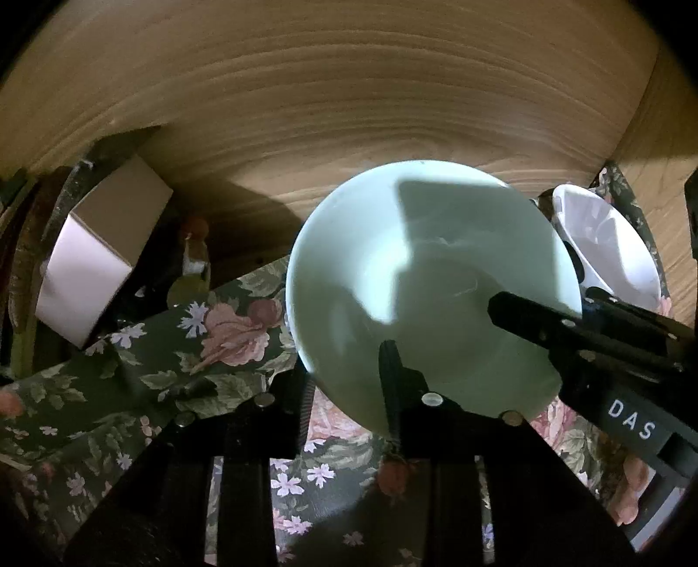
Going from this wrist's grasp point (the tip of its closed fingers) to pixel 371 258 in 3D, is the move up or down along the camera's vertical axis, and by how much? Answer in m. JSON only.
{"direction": "up", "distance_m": 0.047}

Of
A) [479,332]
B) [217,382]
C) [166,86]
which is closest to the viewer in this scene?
[166,86]

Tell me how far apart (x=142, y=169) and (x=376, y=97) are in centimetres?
12.5

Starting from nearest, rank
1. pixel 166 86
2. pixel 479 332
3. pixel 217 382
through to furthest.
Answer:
pixel 166 86
pixel 217 382
pixel 479 332

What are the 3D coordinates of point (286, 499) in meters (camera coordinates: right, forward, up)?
(-0.030, 0.095, -0.106)

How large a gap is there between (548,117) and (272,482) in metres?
0.299

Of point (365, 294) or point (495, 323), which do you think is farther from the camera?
point (365, 294)

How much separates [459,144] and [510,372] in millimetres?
147

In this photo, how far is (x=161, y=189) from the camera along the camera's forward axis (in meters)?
0.108

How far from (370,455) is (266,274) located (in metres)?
0.099

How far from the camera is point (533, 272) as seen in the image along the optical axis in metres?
0.134

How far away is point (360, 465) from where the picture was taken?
0.107 meters

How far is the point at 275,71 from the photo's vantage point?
0.089 metres

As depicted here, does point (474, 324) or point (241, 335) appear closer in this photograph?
point (241, 335)

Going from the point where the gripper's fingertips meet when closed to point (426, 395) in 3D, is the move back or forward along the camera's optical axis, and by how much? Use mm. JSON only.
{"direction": "back", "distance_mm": 53}

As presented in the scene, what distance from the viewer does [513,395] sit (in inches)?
4.43

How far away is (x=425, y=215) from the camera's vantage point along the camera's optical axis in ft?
0.508

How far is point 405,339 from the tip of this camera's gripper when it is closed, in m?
0.036

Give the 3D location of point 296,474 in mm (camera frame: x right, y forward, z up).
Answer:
(-25, 102, -93)

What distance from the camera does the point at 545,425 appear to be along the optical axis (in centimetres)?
11.3

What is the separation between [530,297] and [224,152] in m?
0.191

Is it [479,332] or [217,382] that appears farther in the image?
[479,332]

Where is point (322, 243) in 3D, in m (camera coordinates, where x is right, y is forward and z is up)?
(-0.013, 0.127, 0.018)

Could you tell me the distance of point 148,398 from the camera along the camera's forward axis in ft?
0.282

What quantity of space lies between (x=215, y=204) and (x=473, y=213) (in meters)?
0.158

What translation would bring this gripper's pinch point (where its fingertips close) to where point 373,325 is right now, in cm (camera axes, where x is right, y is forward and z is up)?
(1.3, 1.5, 1.0)

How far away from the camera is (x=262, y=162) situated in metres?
0.130
